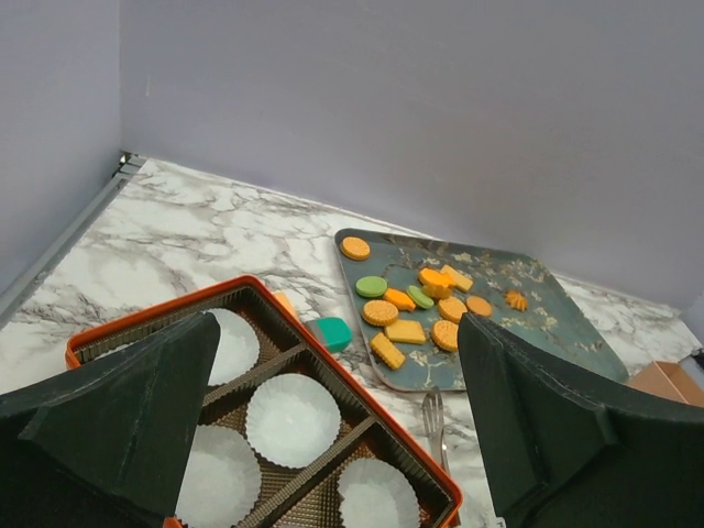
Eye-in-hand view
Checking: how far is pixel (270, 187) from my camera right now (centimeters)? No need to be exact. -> 76cm.
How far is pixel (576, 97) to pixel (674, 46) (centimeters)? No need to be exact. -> 14cm.
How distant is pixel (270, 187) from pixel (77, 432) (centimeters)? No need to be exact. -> 72cm.
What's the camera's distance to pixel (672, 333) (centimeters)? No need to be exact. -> 86cm.
